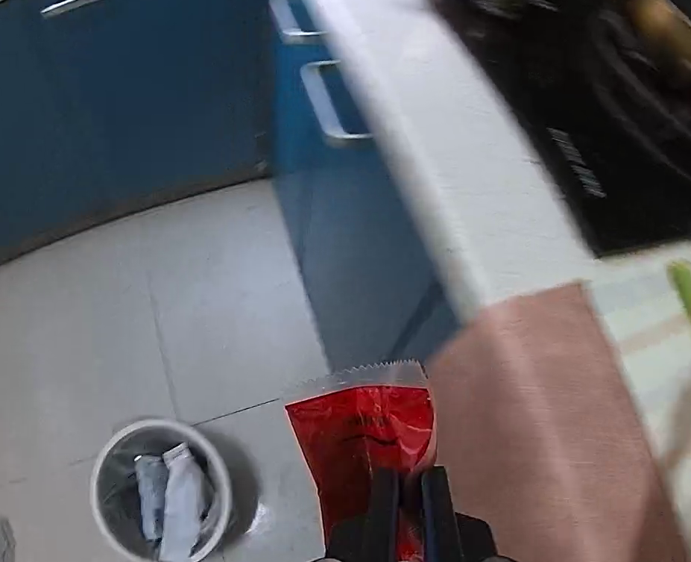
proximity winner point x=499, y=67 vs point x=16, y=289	point x=499, y=67
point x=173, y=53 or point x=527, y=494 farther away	point x=173, y=53
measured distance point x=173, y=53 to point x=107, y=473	0.75 meters
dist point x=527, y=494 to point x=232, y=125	0.96 meters
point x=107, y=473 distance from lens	0.66 meters
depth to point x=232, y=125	0.99 meters
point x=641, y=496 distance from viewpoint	0.23 meters
